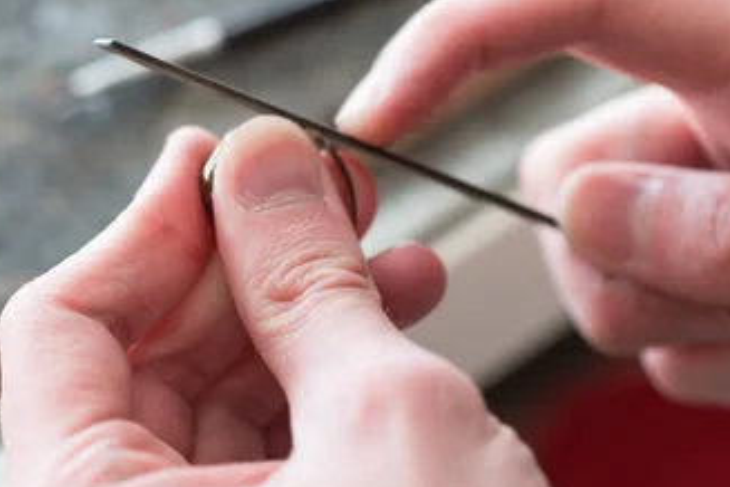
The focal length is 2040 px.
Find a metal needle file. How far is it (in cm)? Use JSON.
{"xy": [324, 132], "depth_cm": 32.7}
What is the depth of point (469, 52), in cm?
35.1
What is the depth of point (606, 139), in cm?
38.5
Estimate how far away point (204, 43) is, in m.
0.404
